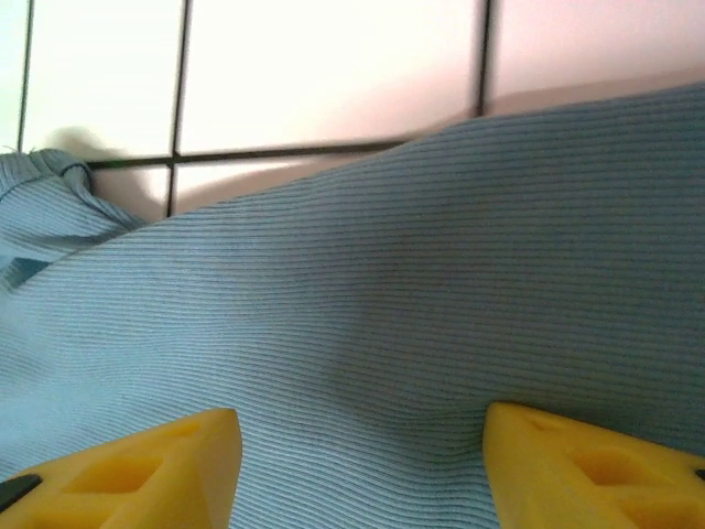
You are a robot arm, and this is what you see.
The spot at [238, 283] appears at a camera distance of 12.0cm.
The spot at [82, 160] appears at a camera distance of 16.6cm.
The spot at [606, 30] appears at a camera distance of 8.7cm.
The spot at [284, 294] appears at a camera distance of 11.4cm.
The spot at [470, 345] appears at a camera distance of 9.2cm.
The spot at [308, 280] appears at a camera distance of 11.0cm.
